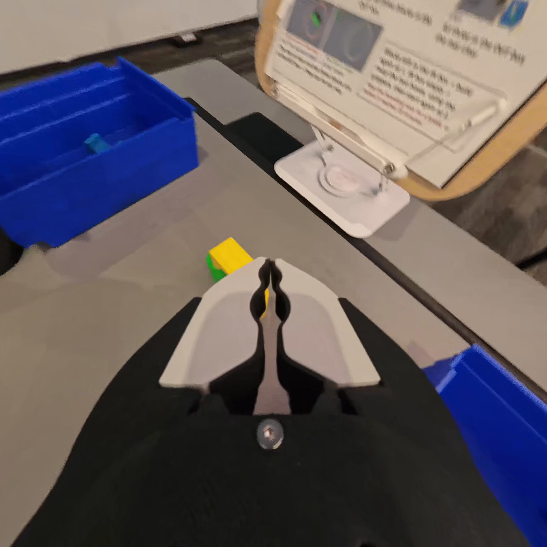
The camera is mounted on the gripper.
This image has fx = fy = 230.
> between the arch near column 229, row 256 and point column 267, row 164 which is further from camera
Point column 267, row 164
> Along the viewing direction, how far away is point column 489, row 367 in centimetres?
About 20.2 cm
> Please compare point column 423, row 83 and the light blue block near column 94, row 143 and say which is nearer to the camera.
Point column 423, row 83
